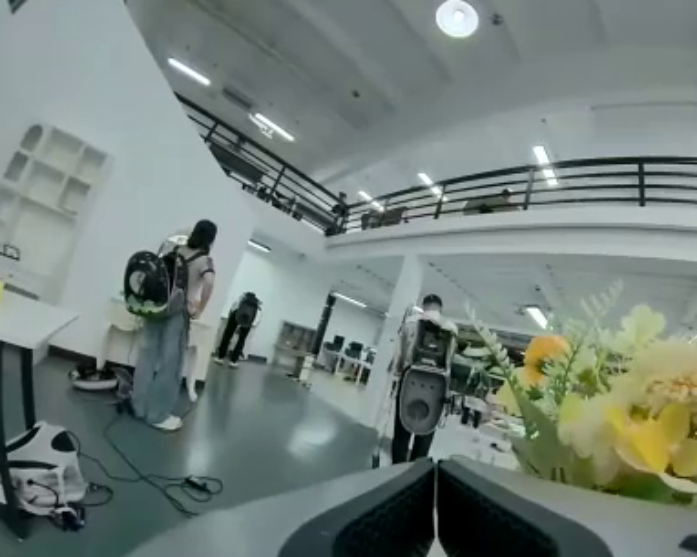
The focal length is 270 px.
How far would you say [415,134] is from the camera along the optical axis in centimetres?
515.4

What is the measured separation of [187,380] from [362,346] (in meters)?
6.162

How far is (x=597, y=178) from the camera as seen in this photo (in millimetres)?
2241

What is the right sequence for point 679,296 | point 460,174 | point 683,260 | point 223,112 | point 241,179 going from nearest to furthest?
1. point 683,260
2. point 679,296
3. point 241,179
4. point 460,174
5. point 223,112

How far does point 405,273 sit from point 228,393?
2713 millimetres

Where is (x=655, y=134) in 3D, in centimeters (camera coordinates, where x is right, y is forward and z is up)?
(339.8, 186.4, 201.0)

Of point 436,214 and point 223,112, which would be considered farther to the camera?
point 223,112

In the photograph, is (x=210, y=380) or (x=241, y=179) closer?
(x=210, y=380)

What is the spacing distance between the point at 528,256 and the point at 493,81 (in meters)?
3.571

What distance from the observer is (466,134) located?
4331mm

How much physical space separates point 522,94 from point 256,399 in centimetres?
580.0

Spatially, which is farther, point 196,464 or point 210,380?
point 210,380

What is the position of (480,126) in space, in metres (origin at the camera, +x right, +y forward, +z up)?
(2.016, 4.055, 2.624)

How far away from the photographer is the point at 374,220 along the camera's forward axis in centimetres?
546.2

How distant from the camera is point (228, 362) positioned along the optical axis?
15.985 ft

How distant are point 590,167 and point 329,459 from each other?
415.5 cm

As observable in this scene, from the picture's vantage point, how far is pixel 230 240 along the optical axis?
3.300 m

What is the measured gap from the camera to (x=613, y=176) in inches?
80.41

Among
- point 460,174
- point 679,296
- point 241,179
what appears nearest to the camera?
point 679,296

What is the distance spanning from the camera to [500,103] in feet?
12.153

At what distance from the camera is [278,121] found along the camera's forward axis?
286.43 inches

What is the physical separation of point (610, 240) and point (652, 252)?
0.398 metres

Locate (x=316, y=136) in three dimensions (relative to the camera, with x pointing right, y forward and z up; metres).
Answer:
(-0.971, 7.380, 3.780)
